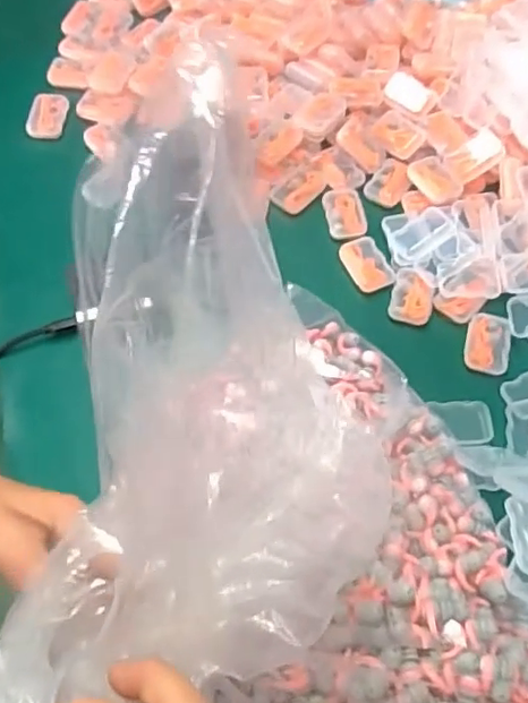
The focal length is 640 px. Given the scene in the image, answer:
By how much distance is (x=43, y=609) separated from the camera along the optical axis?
0.876ft

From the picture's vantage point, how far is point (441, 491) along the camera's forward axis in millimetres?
448

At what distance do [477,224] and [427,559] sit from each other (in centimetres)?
34.3

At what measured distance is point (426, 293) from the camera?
58.4cm

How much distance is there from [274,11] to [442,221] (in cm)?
35.6

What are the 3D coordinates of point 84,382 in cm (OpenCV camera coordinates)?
(-15.4, 2.7, 56.7)

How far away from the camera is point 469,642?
14.79 inches

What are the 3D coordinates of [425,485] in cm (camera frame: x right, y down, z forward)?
(11.5, 9.4, 44.8)

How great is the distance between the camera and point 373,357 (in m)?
0.533

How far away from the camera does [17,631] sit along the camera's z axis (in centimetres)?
26.3

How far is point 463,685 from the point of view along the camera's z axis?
36.4 cm

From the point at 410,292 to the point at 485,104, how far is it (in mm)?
219

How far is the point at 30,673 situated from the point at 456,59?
26.39 inches

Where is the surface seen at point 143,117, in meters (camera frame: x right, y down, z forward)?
(-0.125, -0.246, 0.681)

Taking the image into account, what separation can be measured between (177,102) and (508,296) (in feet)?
1.264

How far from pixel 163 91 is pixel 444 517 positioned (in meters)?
0.514

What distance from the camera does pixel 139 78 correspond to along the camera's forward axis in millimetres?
703

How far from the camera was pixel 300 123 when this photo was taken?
26.22 inches
